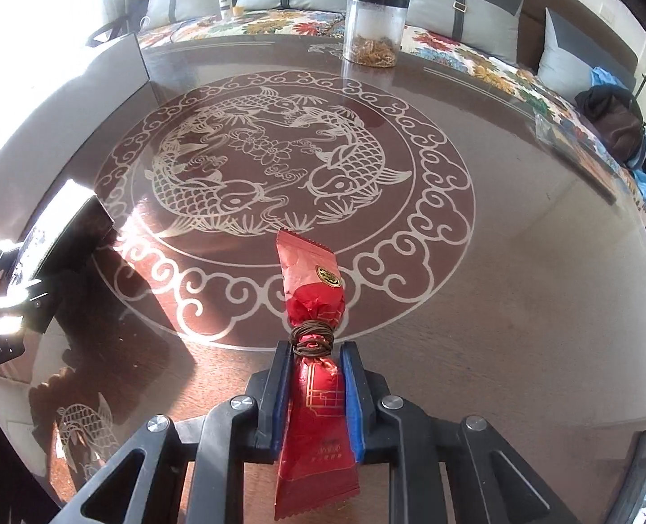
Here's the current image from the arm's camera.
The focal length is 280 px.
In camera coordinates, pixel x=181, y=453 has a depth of 56 mm.
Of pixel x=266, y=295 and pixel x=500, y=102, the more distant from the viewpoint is pixel x=500, y=102.
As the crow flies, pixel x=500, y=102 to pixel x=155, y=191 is 479 mm.
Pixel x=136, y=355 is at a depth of 134 mm.
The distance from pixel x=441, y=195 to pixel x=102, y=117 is 432 mm.
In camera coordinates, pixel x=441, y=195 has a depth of 201 mm.
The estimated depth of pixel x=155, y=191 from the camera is 193 mm.
